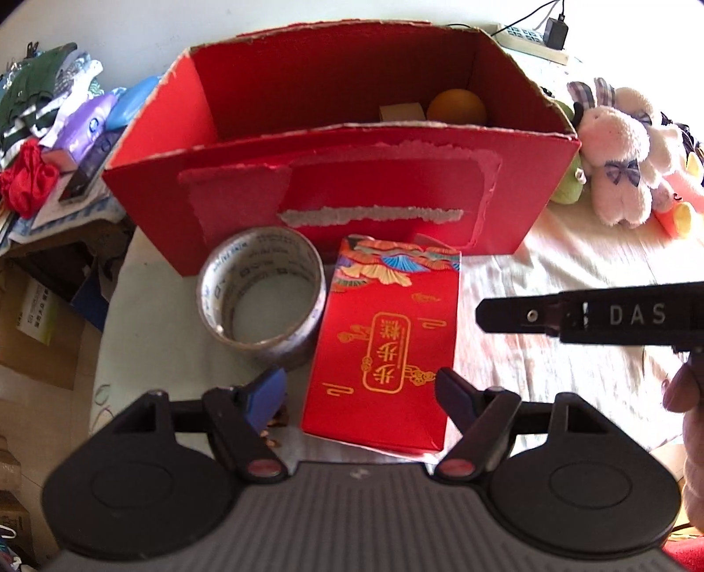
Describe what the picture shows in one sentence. A black gripper is over a cloth-covered table holding a roll of tape, a red packet with gold Chinese characters and an open red box, with plush toys off to the right.
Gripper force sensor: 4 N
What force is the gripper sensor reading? The gripper force sensor reads 4 N.
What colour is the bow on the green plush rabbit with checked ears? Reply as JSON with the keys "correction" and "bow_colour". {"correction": "The plush rabbit with checked ears is pale pink, not green.", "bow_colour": "dark blue-grey"}
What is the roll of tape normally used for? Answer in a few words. Sticking or sealing things.
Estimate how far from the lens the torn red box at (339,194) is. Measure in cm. I'd estimate 18.2 cm.
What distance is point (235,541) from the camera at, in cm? I'd estimate 3.7 cm.
